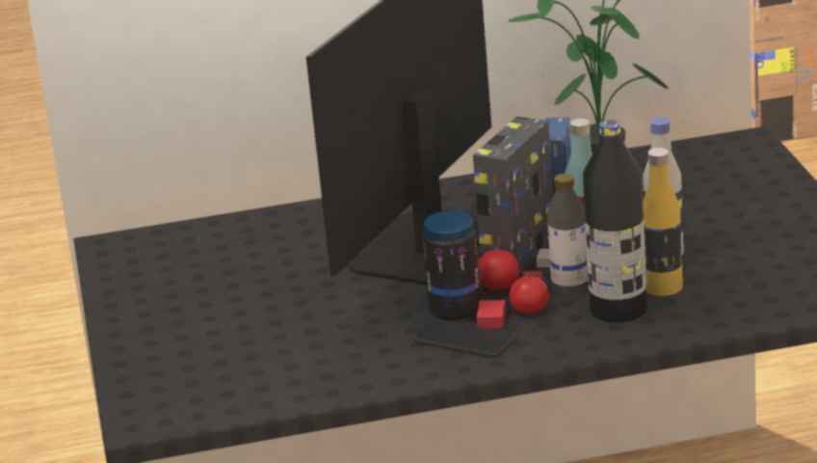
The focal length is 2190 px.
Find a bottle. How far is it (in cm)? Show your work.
Location: (567, 238)
Edge pixels: (563, 173), (570, 293)
Size in pixels = sqrt((570 - 563)**2 + (293 - 173)**2) = 120 px
Actual size ~ 19.4 cm
Distance = focal length * actual size / size in pixels = 2190 * 19.4 / 120 = 354.1 cm
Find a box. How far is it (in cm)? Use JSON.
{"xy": [514, 189], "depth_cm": 344.5}
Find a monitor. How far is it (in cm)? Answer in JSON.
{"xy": [395, 126], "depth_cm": 345.9}
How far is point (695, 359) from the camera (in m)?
3.26
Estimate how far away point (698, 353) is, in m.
3.25
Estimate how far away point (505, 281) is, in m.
3.43
